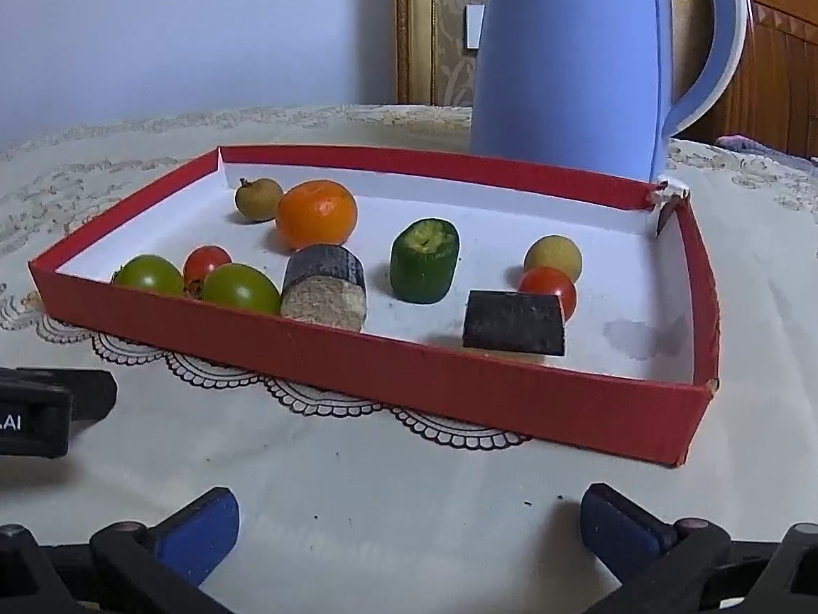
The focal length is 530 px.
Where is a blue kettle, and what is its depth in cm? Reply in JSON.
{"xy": [576, 41], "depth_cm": 29.1}
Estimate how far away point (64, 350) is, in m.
0.220
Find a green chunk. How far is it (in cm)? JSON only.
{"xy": [425, 253], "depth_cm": 22.6}
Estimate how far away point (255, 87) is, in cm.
97.7
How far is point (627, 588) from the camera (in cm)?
6.9
